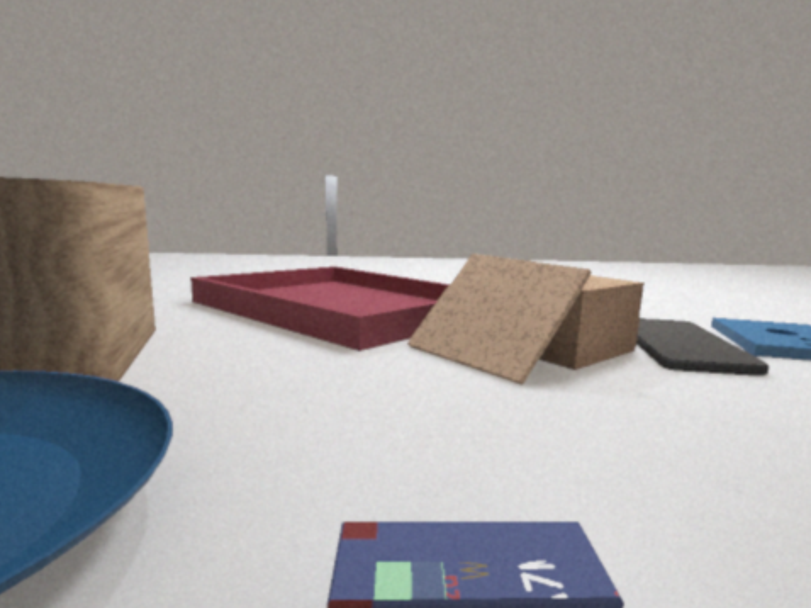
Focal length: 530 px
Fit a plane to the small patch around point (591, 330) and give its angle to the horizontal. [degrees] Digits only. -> 90
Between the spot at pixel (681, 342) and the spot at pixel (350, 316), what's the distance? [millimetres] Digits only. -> 262
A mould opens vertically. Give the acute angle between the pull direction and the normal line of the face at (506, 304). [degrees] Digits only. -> 45
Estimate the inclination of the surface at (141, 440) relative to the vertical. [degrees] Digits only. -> 59
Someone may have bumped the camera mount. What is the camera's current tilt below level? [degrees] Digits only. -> 11
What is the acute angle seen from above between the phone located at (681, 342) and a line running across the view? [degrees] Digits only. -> 82
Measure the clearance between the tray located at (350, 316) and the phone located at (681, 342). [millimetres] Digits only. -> 112
